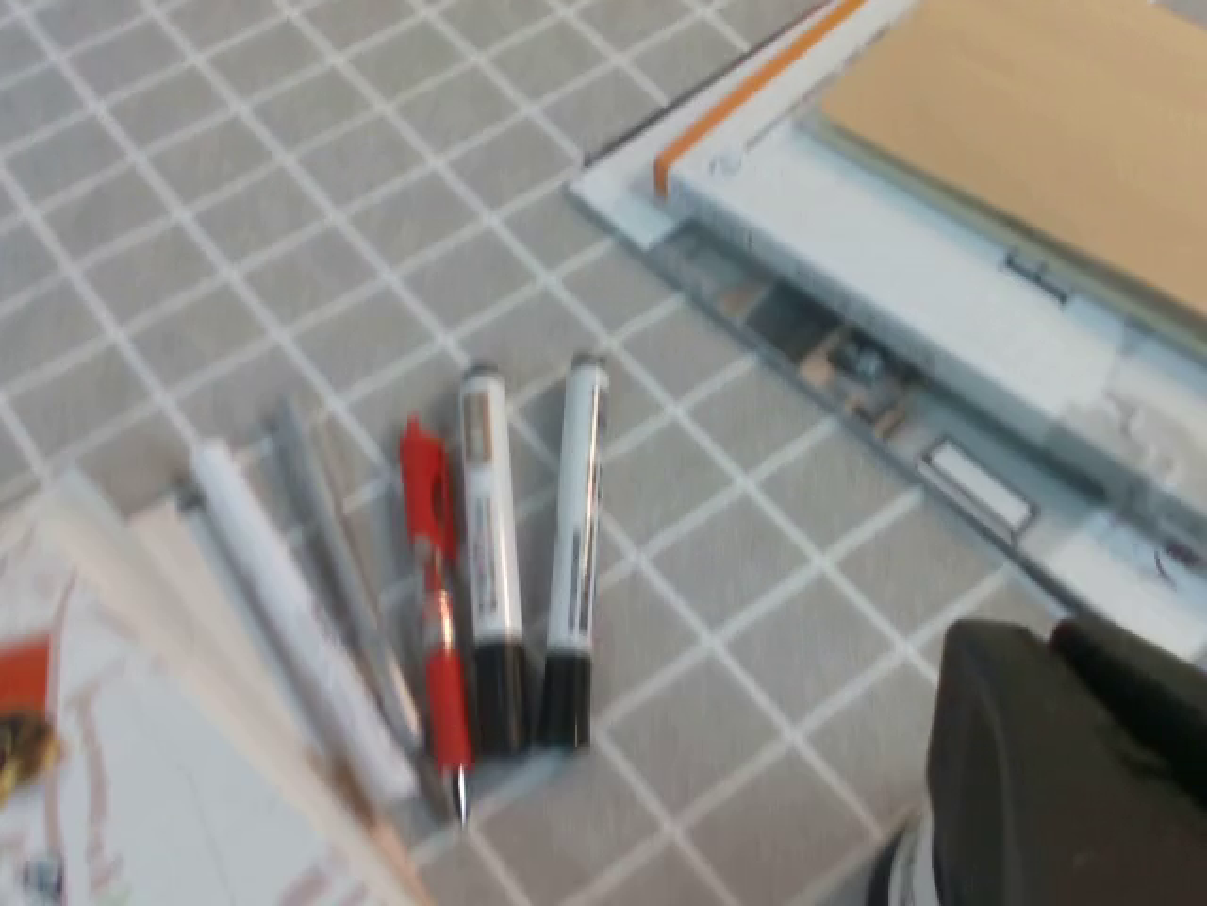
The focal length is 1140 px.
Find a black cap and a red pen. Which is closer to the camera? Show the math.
Black cap: at (562, 727), depth ≈ 34.5 cm
Red pen: at (421, 452), depth ≈ 39.2 cm
Comparison: 34.5 < 39.2
Closer to the camera: black cap
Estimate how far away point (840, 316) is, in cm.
42.5
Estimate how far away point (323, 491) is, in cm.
39.0
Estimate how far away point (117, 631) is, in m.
0.337
